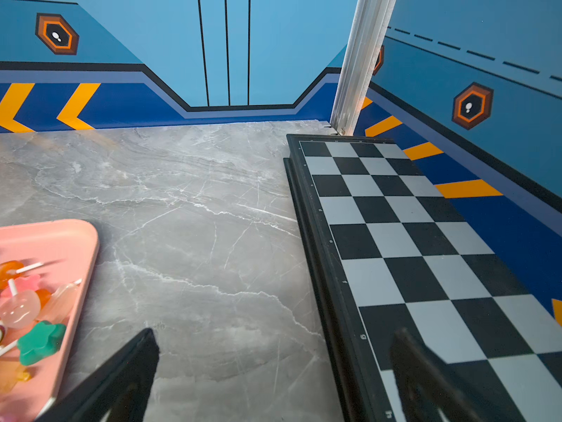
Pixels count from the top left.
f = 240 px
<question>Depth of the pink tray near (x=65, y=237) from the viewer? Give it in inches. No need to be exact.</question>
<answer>8 in</answer>
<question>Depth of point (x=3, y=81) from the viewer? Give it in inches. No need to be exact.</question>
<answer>12 in</answer>
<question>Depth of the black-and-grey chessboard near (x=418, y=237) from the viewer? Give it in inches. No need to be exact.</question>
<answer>9 in</answer>
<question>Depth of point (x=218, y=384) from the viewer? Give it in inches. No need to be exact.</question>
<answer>6 in</answer>
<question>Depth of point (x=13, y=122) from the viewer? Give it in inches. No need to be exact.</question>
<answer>14 in</answer>
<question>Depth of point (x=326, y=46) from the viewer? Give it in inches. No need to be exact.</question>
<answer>16 in</answer>
